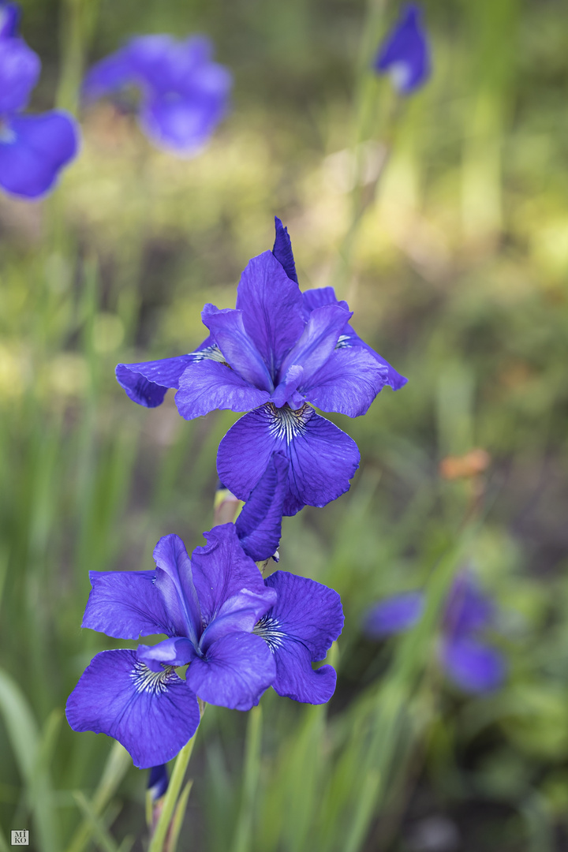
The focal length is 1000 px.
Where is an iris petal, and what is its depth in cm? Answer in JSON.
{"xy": [134, 706], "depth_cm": 28.0}
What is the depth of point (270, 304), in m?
0.307
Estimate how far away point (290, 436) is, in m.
0.298
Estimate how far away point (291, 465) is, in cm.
28.9
